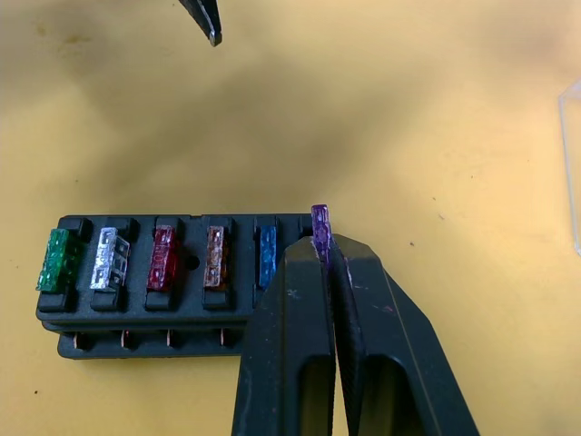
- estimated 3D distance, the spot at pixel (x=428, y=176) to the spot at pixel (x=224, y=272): 11.3 centimetres.
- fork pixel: Not in view.
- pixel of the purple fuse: (x=318, y=218)
